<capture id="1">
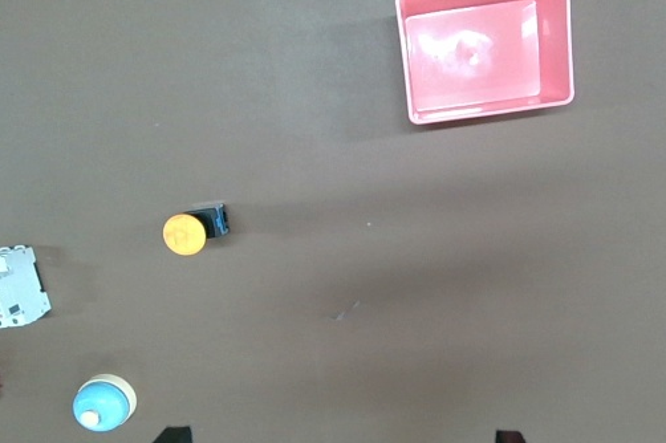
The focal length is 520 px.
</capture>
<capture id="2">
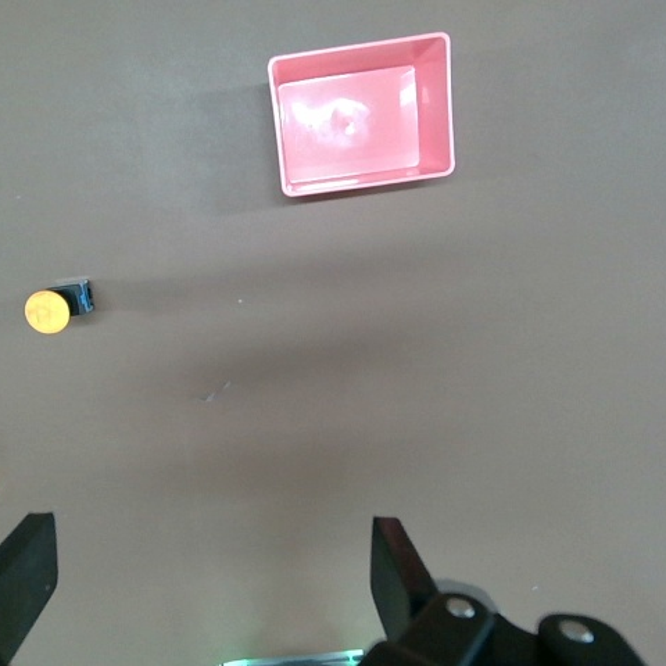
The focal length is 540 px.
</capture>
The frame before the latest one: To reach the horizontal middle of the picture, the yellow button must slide right.
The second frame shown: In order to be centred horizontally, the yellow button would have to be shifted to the right.
